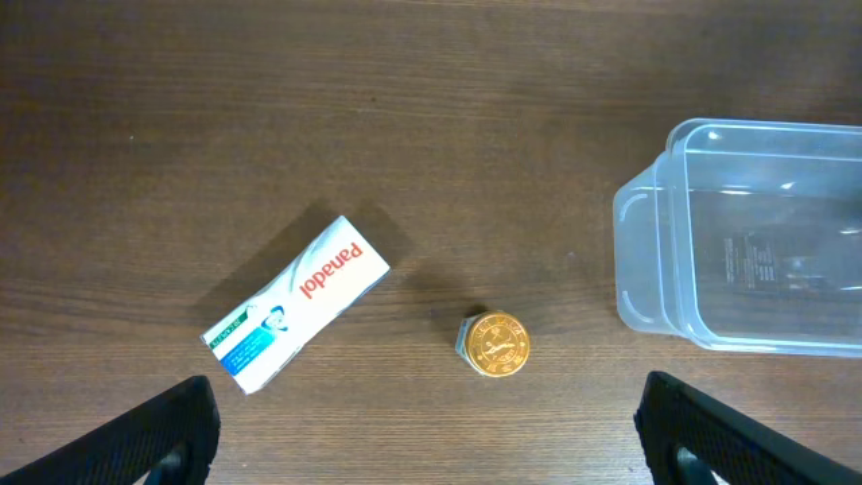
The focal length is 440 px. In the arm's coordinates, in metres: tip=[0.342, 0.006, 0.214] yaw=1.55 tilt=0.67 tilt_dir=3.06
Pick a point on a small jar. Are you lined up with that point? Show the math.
Small jar: at (492, 345)
Spot straight below the gripper: (414, 356)
Offset right in the image ≈ 0.047 m
Offset up in the image ≈ 0.009 m
Image right, in the arm's axes = (cos(yaw), sin(yaw)) = (cos(1.55), sin(1.55)) = (0.021, 1.000)
Image up, in the arm's axes = (-sin(yaw), cos(yaw)) = (-1.000, 0.021)
Move = offset right × image right + offset up × image up = 0.047 × (0.021, 1.000) + 0.009 × (-1.000, 0.021) = (-0.008, 0.047) m
Target = tip + move = (0.342, 0.006) + (-0.008, 0.047) = (0.334, 0.053) m
Distance to move = √((-0.008)² + 0.047²) = 0.048 m
Lined up (within 0.02 m)? 0.048 ≥ 0.02, so no
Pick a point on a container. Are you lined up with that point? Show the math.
Container: at (737, 214)
Spot straight below the gripper: (414, 356)
Offset right in the image ≈ 0.258 m
Offset up in the image ≈ 0.112 m
Image right, in the arm's axes = (cos(yaw), sin(yaw)) = (cos(1.55), sin(1.55)) = (0.021, 1.000)
Image up, in the arm's axes = (-sin(yaw), cos(yaw)) = (-1.000, 0.021)
Move = offset right × image right + offset up × image up = 0.258 × (0.021, 1.000) + 0.112 × (-1.000, 0.021) = (-0.107, 0.260) m
Target = tip + move = (0.342, 0.006) + (-0.107, 0.260) = (0.235, 0.266) m
Distance to move = √((-0.107)² + 0.260²) = 0.281 m
Lined up (within 0.02 m)? 0.281 ≥ 0.02, so no
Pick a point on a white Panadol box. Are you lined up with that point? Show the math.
White Panadol box: at (264, 330)
Spot straight below the gripper: (414, 356)
Offset right in the image ≈ -0.096 m
Offset up in the image ≈ 0.016 m
Image right, in the arm's axes = (cos(yaw), sin(yaw)) = (cos(1.55), sin(1.55)) = (0.021, 1.000)
Image up, in the arm's axes = (-sin(yaw), cos(yaw)) = (-1.000, 0.021)
Move = offset right × image right + offset up × image up = -0.096 × (0.021, 1.000) + 0.016 × (-1.000, 0.021) = (-0.018, -0.096) m
Target = tip + move = (0.342, 0.006) + (-0.018, -0.096) = (0.324, -0.090) m
Distance to move = √((-0.018)² + (-0.096)²) = 0.098 m
Lined up (within 0.02 m)? 0.098 ≥ 0.02, so no
